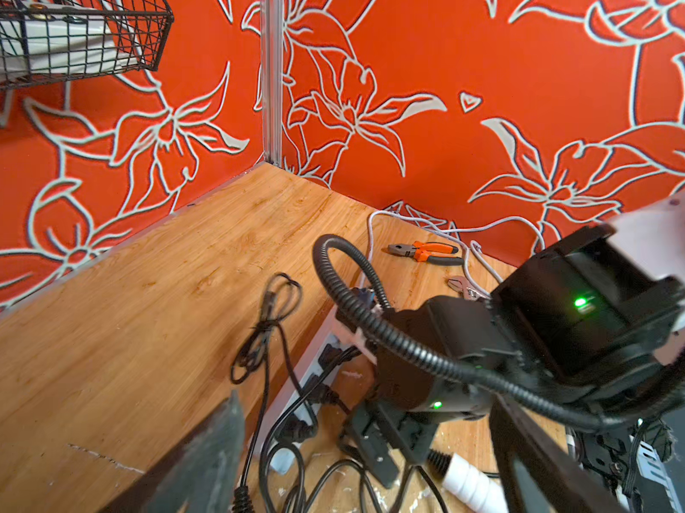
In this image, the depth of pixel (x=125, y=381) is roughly 35.3 cm.
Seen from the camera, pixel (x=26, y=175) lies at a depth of 37.9 cm.
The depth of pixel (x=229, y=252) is 51.7 cm.
